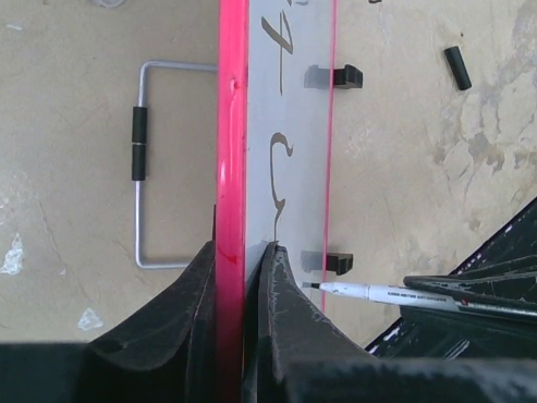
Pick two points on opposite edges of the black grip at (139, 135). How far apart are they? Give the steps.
Physical size ≈ 5.3 cm
Opposite edges: (139, 107), (139, 180)
Apparent size = 180 - 107 = 73 px
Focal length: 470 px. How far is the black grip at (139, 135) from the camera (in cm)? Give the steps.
Depth = focal length · physical size / apparent size = 470 · 5.3 / 73 = 34.1 cm
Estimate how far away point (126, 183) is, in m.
0.344
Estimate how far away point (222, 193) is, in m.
0.105
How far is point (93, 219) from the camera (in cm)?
33.9
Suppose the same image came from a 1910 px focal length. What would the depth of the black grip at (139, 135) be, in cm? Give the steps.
Depth = focal length · physical size / apparent size = 1910 · 5.3 / 73 = 138.7 cm
